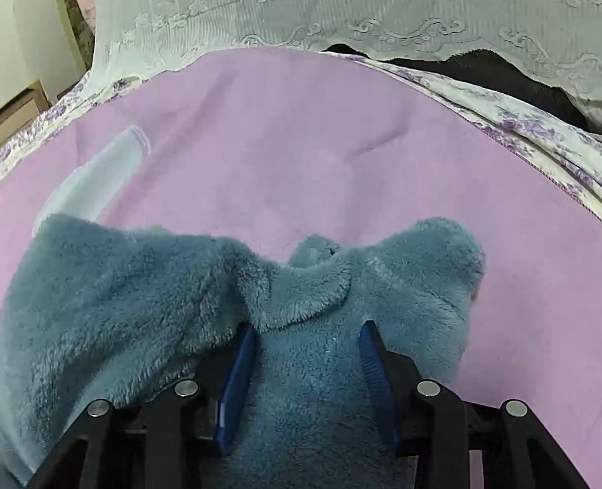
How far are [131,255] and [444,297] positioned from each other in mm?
122

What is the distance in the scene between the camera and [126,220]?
8.13 inches

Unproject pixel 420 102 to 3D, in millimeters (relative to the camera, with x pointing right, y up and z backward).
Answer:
(116, 139, -259)

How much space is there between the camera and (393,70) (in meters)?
0.31

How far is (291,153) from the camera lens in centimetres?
23.1

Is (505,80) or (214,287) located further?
(505,80)

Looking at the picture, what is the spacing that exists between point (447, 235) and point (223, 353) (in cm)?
10.4

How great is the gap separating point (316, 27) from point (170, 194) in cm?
38.7

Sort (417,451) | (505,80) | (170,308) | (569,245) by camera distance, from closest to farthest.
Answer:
(417,451) → (170,308) → (569,245) → (505,80)

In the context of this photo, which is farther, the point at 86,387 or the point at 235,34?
the point at 235,34

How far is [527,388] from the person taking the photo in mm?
104

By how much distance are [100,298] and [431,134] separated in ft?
0.84

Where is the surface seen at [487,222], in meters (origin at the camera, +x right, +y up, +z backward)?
(0.122, 0.016, -0.174)

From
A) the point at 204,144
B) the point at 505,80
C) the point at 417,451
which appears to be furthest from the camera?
the point at 505,80

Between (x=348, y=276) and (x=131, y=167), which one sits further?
(x=131, y=167)

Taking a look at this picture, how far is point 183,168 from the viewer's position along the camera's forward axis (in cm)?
23.7

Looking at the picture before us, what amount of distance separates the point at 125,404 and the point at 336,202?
0.540 ft

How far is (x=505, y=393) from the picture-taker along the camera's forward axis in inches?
4.13

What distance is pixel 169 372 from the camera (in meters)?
0.09

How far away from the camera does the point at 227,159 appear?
236 millimetres

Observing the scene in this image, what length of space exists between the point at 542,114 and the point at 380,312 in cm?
32.4

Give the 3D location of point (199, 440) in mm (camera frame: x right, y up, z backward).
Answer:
(-25, -48, -61)

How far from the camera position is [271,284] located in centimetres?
11.8
